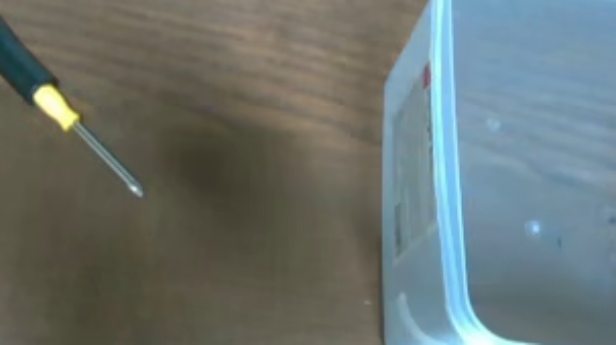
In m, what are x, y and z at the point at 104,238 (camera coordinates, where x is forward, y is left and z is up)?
(0.308, 0.098, -0.032)

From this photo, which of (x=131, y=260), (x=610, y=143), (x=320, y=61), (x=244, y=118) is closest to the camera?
(x=131, y=260)

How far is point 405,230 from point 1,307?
0.186 meters

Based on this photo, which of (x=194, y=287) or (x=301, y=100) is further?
(x=301, y=100)

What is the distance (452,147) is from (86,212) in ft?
0.563

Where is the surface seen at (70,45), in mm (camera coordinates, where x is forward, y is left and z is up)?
(347, 129, 69)

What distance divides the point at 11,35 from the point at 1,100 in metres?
0.037

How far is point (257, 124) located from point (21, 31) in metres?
0.137

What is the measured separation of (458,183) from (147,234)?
0.148 meters

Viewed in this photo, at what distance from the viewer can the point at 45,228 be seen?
0.302m

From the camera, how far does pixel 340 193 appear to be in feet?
1.154

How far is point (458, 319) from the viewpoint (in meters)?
0.234

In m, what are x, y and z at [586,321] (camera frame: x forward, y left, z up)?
(0.357, -0.142, -0.078)

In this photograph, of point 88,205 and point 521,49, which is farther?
point 521,49

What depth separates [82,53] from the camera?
347 mm

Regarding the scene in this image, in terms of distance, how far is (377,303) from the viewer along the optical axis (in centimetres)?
33.1

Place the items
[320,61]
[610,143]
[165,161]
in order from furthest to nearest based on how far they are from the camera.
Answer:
1. [610,143]
2. [320,61]
3. [165,161]

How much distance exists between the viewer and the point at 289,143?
357 millimetres

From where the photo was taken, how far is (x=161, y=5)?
374 mm

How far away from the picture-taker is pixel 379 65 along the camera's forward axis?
15.53 inches

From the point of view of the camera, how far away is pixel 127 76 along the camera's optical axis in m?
0.349

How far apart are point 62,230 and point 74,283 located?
1.07 inches

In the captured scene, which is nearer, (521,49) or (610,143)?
(521,49)
